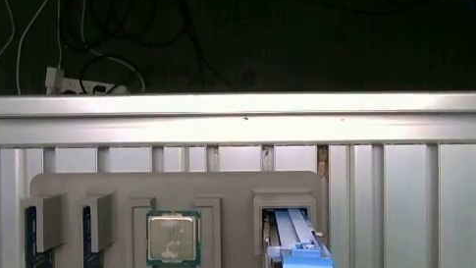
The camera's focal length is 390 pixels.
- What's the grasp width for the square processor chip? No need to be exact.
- Something like 0.04 meters.
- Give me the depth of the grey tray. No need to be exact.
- Roughly 0.27 meters.
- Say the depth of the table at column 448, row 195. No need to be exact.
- The table sits about 0.28 meters away.
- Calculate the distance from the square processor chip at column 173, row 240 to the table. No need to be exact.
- About 0.20 meters, straight-line.
